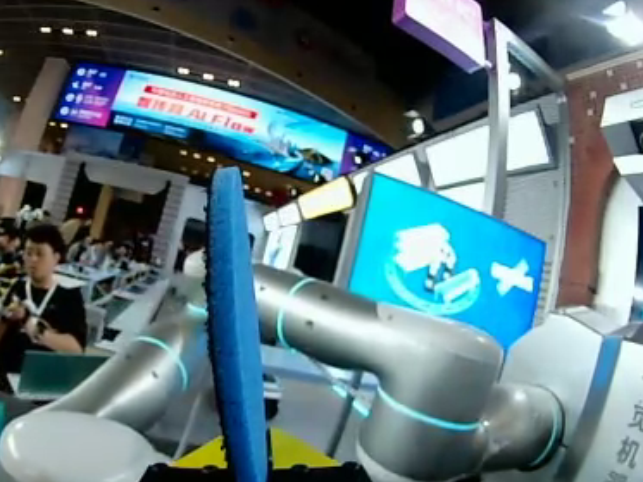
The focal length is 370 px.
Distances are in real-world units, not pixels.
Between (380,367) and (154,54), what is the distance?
7.057 m

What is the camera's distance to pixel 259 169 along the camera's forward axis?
6874mm

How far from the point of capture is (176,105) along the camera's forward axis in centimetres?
621.0

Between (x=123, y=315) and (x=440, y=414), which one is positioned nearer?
(x=440, y=414)

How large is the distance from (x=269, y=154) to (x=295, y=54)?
2.043 m

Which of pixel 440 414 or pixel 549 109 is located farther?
pixel 549 109

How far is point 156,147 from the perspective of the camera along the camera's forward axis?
21.516 ft

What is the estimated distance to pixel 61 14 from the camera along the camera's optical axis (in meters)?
4.236

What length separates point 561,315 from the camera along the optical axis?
0.463 m

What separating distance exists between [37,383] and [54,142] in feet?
23.308

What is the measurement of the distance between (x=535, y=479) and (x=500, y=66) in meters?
2.428

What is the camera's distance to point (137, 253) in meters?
6.224

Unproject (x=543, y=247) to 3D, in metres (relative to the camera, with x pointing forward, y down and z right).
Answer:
(1.743, -0.009, 1.231)

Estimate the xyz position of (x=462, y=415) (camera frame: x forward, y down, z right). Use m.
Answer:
(0.310, 0.163, 0.145)

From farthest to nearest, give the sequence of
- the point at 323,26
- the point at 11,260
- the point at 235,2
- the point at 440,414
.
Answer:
the point at 323,26 → the point at 235,2 → the point at 11,260 → the point at 440,414

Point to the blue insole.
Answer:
(238, 350)

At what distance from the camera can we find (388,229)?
5.191ft

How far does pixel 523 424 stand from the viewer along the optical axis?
369mm
